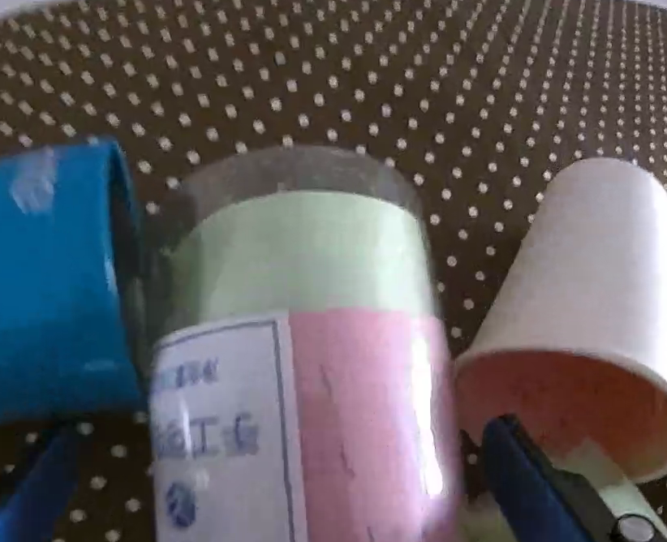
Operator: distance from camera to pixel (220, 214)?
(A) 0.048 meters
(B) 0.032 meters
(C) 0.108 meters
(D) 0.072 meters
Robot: (C) 0.108 meters
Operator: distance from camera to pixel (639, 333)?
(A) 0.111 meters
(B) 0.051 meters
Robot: (A) 0.111 meters
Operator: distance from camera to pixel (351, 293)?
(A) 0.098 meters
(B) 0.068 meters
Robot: (A) 0.098 meters
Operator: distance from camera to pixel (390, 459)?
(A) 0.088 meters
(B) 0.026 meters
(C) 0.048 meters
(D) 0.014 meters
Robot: (A) 0.088 meters
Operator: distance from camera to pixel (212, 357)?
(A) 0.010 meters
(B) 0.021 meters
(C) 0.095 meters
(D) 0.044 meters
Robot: (C) 0.095 meters
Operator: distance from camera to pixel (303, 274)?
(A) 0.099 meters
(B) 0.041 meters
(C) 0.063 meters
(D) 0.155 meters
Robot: (A) 0.099 meters
